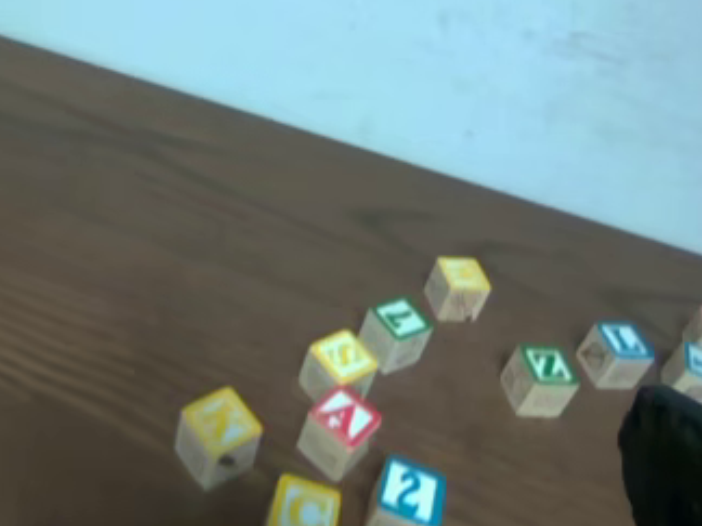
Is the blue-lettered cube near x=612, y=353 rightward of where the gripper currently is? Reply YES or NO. YES
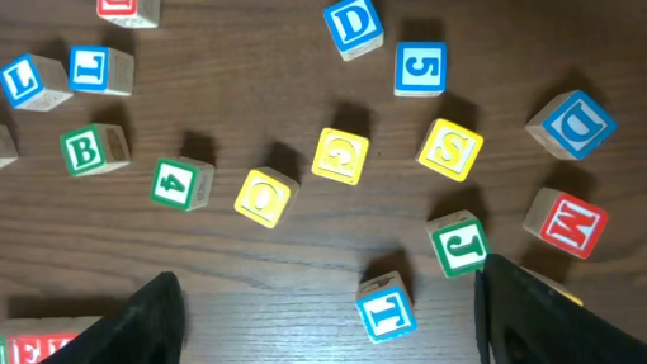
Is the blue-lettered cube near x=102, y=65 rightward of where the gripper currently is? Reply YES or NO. NO
